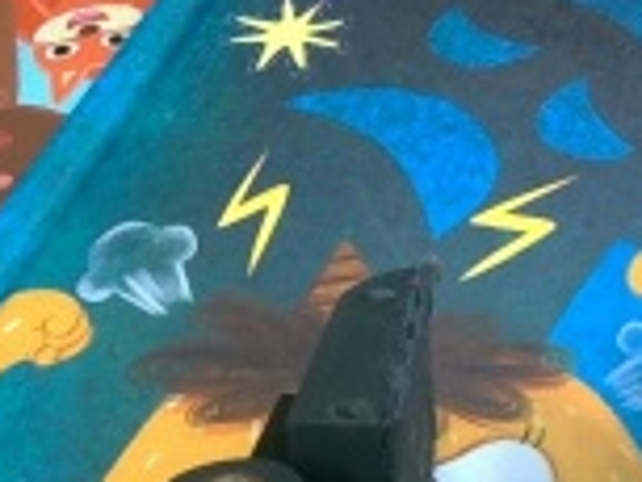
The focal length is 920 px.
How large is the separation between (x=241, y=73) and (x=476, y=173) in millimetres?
43

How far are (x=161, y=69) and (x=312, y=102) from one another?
1.03 inches

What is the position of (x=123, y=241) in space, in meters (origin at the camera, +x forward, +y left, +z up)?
(0.135, 0.027, 0.000)

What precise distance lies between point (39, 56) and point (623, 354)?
4.54 inches

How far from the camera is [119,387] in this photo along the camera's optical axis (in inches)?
4.78

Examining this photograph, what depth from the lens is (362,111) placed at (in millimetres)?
142

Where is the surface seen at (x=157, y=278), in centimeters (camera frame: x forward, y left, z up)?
(13.0, 2.1, -0.5)

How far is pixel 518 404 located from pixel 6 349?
67mm

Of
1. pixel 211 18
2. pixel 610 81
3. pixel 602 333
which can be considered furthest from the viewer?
pixel 211 18

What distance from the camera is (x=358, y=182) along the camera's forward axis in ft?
0.439

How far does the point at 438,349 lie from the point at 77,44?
9.4 cm

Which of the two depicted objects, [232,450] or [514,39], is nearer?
[232,450]

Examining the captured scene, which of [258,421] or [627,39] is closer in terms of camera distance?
[258,421]

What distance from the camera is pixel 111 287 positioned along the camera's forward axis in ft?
0.430

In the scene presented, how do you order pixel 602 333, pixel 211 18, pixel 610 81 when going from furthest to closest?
pixel 211 18 → pixel 610 81 → pixel 602 333

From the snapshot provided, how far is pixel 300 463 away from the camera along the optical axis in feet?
0.233

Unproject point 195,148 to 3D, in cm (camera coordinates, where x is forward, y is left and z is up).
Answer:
(14.3, 1.8, 1.4)

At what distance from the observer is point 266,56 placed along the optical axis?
0.498ft

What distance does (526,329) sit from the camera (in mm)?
115

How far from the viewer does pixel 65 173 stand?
145 millimetres

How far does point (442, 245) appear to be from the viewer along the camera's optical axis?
125 millimetres

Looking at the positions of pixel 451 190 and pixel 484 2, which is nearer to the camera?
pixel 451 190
